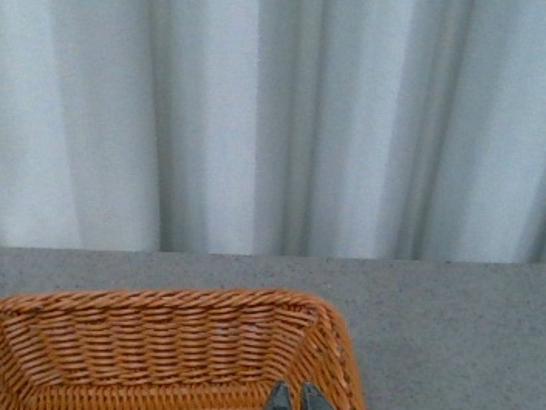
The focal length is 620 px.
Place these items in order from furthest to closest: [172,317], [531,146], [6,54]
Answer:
[531,146]
[6,54]
[172,317]

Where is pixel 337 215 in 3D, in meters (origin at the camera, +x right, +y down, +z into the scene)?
(0.061, 0.011, 0.596)

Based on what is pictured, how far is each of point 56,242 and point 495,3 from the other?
438 millimetres

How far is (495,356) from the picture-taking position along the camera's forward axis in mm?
476

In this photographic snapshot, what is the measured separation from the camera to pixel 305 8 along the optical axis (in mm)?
517

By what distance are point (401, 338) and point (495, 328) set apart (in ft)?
0.27

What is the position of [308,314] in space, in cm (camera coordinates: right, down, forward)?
(2.3, 7.3, 40.5)

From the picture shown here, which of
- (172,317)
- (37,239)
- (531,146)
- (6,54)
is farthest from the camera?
(37,239)

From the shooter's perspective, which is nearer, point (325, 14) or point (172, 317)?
point (172, 317)

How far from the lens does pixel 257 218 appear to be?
1.899 feet

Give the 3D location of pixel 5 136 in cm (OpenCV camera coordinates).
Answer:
(-23.6, -6.0, 53.3)

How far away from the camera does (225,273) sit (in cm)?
56.4

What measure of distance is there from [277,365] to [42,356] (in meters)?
0.16

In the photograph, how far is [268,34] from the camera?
1.633 ft

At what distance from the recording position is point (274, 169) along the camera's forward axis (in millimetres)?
566

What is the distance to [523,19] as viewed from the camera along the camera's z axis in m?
0.51

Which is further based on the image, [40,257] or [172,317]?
[40,257]

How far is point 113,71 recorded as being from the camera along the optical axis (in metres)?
0.50

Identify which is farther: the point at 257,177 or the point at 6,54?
the point at 257,177

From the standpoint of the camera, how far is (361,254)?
1.979 ft

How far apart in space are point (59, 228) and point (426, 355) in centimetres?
34.8

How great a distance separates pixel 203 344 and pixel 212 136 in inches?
7.91

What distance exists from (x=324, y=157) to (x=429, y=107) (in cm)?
10.0
